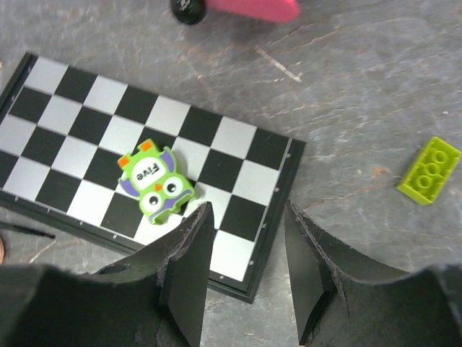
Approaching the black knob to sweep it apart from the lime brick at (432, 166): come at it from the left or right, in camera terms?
right
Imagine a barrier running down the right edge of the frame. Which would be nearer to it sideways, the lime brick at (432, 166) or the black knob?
the lime brick
